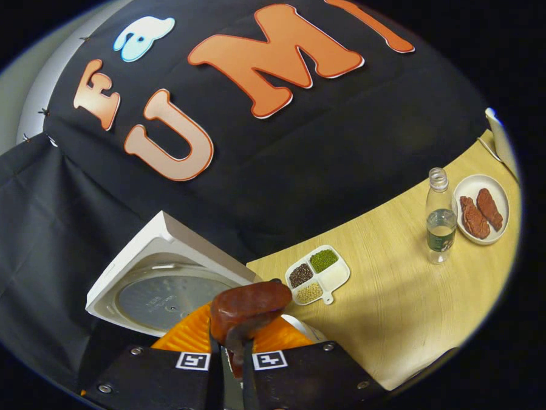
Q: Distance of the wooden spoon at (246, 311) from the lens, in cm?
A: roughly 6.9 centimeters
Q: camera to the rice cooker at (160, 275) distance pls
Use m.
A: roughly 0.157 meters
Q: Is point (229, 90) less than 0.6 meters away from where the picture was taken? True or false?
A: true
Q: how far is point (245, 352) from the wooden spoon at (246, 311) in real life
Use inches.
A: roughly 1.3 inches
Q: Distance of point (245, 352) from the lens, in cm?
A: roughly 6.9 centimeters
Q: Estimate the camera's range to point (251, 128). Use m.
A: roughly 0.502 meters
